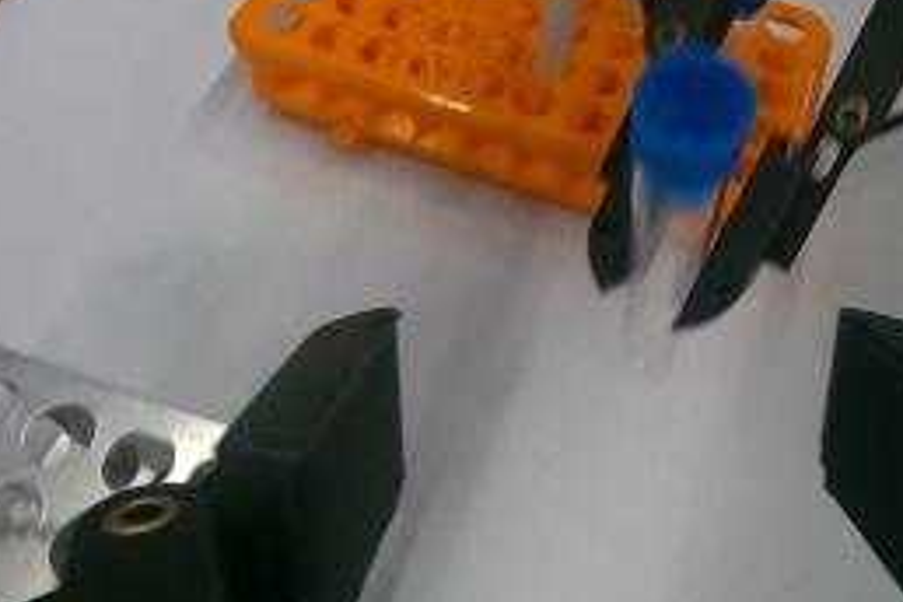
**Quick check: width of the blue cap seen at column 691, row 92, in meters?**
0.016 meters

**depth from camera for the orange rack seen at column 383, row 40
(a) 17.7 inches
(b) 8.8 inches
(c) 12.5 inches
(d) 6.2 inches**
c

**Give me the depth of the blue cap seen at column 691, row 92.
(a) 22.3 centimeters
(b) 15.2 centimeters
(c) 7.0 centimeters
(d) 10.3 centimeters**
d

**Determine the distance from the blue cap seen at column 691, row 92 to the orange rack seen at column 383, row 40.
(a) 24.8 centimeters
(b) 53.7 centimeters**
a

